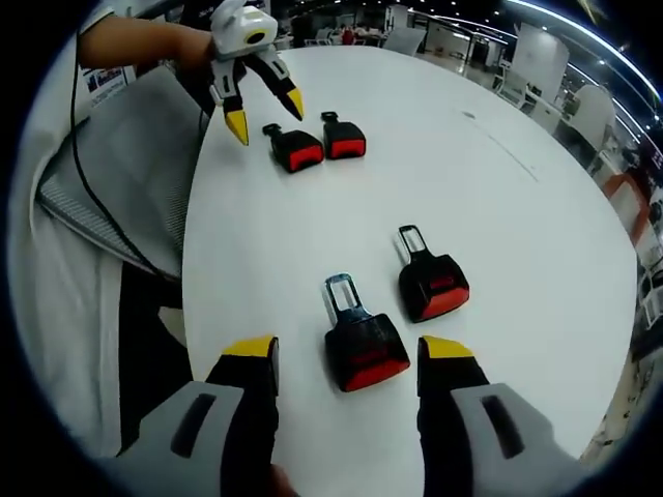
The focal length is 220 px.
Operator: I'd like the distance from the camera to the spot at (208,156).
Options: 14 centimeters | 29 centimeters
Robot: 29 centimeters
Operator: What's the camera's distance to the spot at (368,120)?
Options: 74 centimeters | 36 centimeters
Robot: 36 centimeters
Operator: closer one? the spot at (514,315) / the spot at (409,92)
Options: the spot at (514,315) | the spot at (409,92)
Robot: the spot at (514,315)
